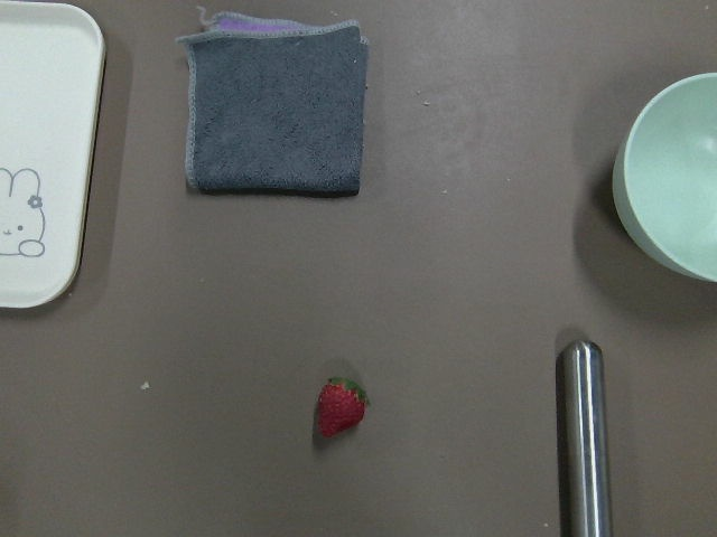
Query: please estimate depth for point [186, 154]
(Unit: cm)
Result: Roughly 35.7 cm
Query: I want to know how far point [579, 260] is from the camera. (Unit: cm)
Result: Roughly 36.3 cm
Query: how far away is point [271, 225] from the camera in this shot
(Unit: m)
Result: Roughly 0.366 m
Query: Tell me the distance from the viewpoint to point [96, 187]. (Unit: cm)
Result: Roughly 36.8 cm
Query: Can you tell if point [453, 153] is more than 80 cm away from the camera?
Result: No
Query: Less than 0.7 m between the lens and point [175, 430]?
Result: Yes
